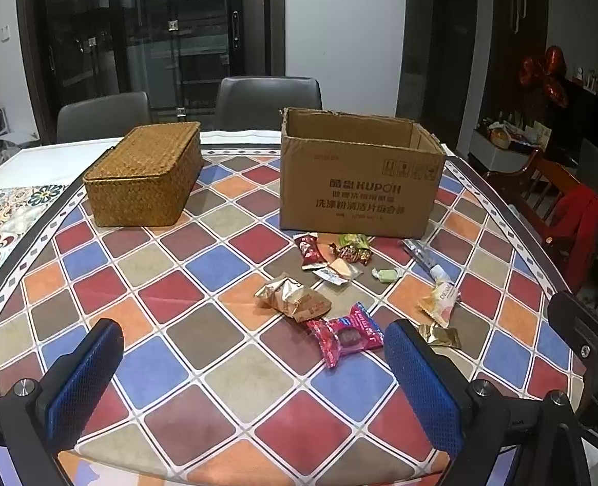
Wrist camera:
[request] Check whether the distance from the camera to point [125, 254] exceeds 20 centimeters.
[reply] yep
[request] What distance is point [259, 159] from the camera at?
[reply] 69.2 centimeters from the camera.
[request] Let me check the distance from point [272, 435] to point [59, 439].
[reply] About 24.0 centimeters, straight-line.
[request] Looking at this photo, what's the depth of point [380, 431]?
[reply] 25.9 centimeters.
[request] please estimate depth for point [31, 297]
[reply] I'd estimate 32.9 centimeters.
[request] Could you tell me how far apart point [125, 254] and point [31, 297] really are?
[reply] Somewhere around 16.7 centimeters.
[request] Depth ordering question: point [272, 435] in front of point [59, 439] relative to the camera?
[reply] nope
